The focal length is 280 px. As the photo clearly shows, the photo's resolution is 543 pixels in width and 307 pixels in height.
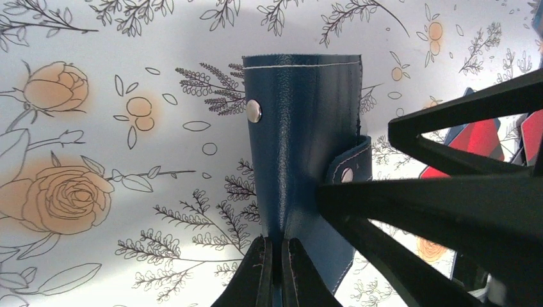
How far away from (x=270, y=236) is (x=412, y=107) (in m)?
0.132

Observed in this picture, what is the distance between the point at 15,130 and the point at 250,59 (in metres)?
0.083

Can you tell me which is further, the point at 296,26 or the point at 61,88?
the point at 296,26

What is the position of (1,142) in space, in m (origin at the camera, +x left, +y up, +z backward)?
(0.090, 0.003, -0.091)

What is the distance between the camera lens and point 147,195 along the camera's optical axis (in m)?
0.112

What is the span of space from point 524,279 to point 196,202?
106 mm

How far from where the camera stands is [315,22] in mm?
135

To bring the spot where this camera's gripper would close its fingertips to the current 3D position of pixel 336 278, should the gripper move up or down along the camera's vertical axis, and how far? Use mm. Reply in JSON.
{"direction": "down", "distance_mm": 25}

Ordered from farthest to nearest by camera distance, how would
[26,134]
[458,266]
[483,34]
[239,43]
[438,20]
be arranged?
[458,266], [483,34], [438,20], [239,43], [26,134]

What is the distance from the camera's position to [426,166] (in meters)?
0.184

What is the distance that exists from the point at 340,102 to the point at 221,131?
52 millimetres

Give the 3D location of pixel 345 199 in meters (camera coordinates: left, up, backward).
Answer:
(-0.025, -0.016, -0.096)

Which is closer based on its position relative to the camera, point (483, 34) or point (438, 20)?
point (438, 20)

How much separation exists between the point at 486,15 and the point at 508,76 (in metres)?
0.053

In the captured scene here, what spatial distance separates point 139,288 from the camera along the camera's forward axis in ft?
0.378

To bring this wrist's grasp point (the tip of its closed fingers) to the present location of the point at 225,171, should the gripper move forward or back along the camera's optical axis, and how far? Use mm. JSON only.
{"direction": "forward", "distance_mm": 30}

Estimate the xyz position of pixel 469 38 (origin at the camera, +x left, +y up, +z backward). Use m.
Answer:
(-0.134, 0.078, -0.187)

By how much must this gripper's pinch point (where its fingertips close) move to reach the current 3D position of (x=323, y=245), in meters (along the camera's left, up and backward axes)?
(-0.019, -0.004, -0.020)

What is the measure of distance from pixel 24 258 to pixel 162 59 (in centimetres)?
8.7

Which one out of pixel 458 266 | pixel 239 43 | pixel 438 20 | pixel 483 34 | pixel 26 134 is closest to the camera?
pixel 26 134

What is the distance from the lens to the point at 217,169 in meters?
0.123

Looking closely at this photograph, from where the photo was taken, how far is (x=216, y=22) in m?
0.115

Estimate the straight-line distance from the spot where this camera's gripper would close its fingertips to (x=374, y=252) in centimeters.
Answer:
3.4

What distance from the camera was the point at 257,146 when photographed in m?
0.084

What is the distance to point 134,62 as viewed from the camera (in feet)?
0.341

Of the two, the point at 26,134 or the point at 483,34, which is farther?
the point at 483,34

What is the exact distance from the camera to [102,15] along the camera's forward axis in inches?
3.86
